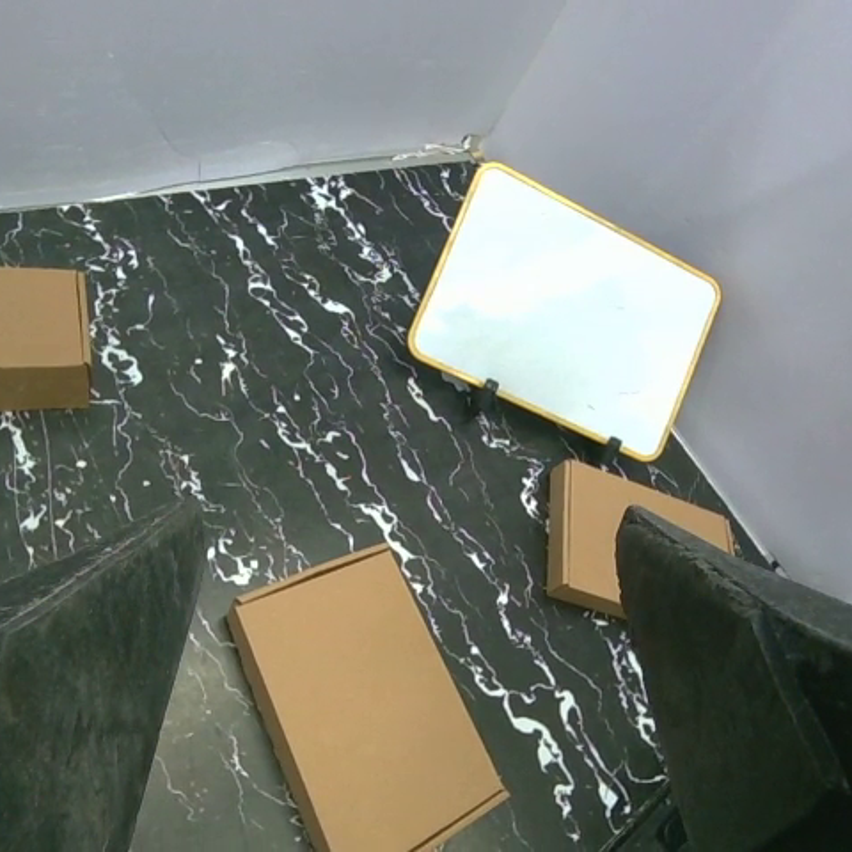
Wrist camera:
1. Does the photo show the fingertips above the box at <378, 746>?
yes
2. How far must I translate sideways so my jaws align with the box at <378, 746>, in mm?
left by 23 mm
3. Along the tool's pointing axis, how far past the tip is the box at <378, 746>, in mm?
58 mm
